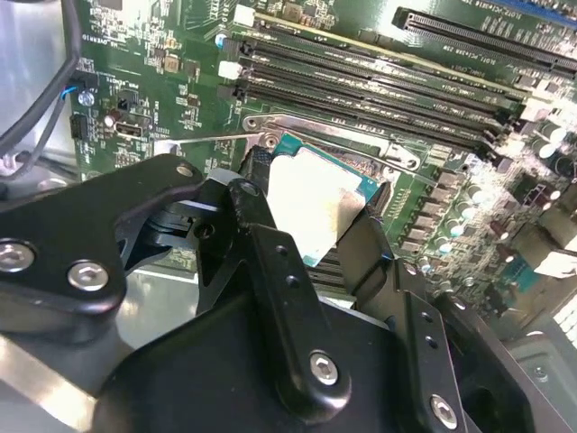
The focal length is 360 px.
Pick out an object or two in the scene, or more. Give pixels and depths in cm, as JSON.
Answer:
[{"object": "cpu", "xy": [311, 203], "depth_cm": 14.5}]

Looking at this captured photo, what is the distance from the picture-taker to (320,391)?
0.188ft

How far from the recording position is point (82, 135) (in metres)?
0.197

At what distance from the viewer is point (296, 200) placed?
144 millimetres

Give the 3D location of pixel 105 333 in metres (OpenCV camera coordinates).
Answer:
(-0.032, 0.021, 0.062)

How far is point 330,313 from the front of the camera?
8.5cm

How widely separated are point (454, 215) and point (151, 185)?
19.6 centimetres

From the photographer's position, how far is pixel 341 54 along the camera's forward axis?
0.171m

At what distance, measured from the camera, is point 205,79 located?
0.597 feet

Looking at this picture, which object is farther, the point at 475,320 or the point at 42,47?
the point at 42,47

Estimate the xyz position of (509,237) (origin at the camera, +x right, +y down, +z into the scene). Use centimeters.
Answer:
(14.8, 1.5, 23.6)

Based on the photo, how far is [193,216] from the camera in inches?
4.06

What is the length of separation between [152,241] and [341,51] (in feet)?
0.420

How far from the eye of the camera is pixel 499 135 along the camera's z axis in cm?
18.2

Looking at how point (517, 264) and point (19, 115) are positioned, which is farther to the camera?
point (517, 264)

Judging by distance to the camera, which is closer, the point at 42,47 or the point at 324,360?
the point at 324,360

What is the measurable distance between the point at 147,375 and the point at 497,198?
0.743 ft
